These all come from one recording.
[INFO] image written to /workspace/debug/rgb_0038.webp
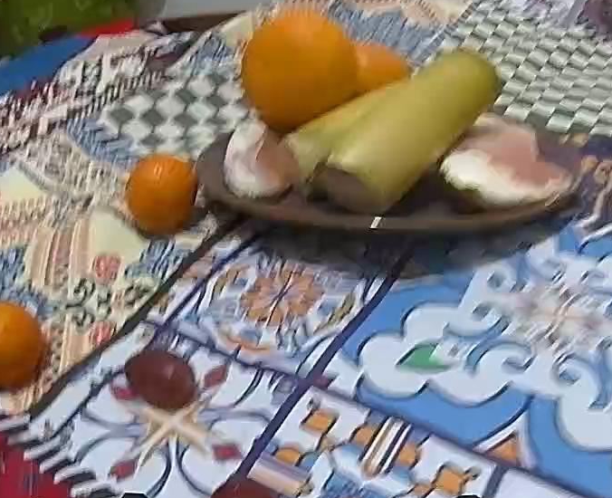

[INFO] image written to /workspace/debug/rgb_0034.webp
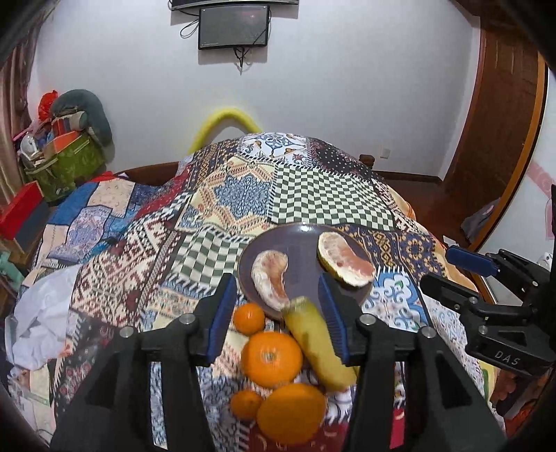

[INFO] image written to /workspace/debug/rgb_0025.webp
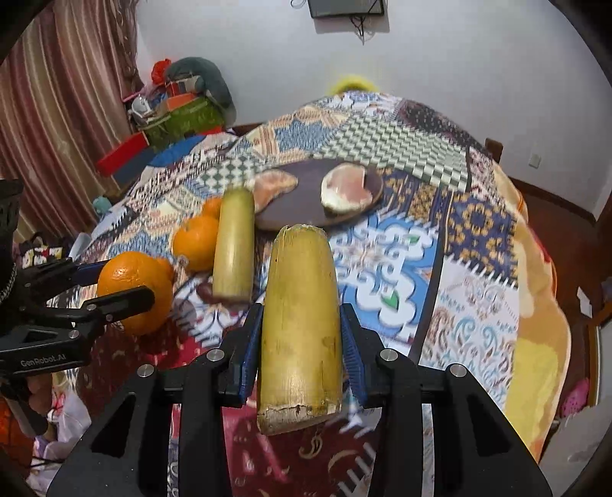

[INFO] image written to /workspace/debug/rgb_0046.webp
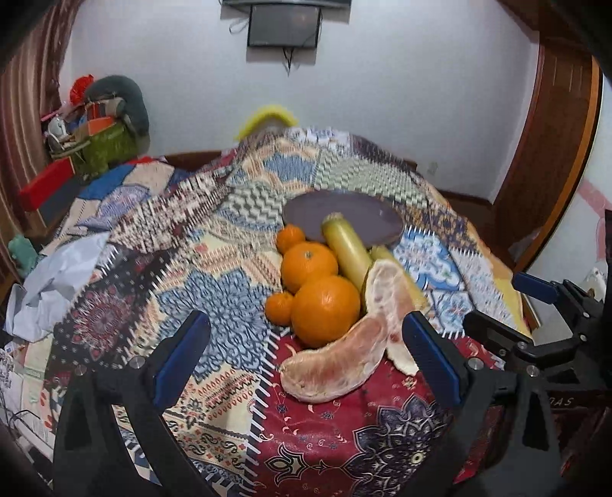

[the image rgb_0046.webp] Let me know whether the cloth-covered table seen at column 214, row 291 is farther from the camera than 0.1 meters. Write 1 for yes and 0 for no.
1

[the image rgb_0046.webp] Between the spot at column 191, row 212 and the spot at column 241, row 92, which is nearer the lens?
The spot at column 191, row 212

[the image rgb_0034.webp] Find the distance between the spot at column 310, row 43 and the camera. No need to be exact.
0.95 meters

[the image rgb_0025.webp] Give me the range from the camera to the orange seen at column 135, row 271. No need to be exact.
0.14 meters

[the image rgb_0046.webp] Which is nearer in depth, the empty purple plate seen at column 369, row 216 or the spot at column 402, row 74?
The empty purple plate seen at column 369, row 216

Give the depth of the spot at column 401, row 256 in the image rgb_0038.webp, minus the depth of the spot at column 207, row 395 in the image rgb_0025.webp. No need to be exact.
0.17 meters

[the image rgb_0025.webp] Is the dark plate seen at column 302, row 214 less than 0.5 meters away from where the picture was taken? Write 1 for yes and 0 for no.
1

